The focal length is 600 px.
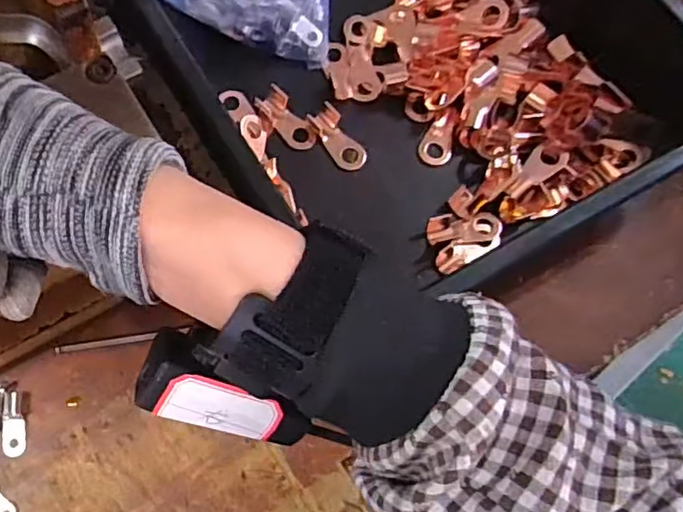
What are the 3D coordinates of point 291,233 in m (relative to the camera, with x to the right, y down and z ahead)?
(-0.017, -0.007, 0.195)

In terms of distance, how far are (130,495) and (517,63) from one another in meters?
0.34

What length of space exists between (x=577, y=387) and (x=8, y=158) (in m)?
0.20

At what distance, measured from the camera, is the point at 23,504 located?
0.905 feet

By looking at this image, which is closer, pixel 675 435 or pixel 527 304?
pixel 675 435

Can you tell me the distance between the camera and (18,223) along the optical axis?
168 mm

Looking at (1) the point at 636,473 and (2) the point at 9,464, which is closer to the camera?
(1) the point at 636,473

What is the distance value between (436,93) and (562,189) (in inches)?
3.61

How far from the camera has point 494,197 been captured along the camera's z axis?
1.228 feet

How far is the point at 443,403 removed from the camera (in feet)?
0.63

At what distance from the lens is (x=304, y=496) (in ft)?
1.00

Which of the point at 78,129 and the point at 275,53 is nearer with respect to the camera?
the point at 78,129

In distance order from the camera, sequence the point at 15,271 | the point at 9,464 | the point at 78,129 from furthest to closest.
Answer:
the point at 9,464 → the point at 15,271 → the point at 78,129

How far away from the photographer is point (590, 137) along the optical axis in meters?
0.39

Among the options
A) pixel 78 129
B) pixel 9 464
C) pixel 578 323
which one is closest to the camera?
pixel 78 129

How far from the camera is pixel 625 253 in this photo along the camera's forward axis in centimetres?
39.3

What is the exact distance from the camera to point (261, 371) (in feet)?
0.66

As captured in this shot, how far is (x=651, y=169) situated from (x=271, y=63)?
8.71 inches

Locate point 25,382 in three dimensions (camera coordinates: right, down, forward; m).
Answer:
(-0.173, 0.068, 0.299)

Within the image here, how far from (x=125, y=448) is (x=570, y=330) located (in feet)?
0.84

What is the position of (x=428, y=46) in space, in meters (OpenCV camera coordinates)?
(0.047, -0.123, 0.401)

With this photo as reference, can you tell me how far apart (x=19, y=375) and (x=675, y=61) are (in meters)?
0.40

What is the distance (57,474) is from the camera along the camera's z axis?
285 millimetres
